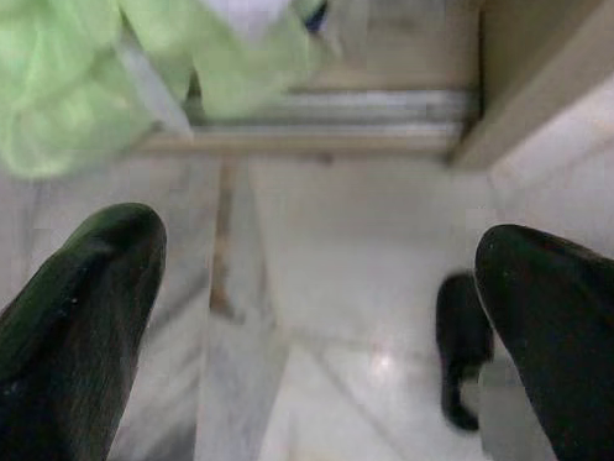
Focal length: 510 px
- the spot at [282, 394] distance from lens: 66.1 cm
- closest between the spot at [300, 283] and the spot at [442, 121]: The spot at [442, 121]
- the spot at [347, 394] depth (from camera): 64.9 cm
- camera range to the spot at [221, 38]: 31.6 cm
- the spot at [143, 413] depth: 68.0 cm
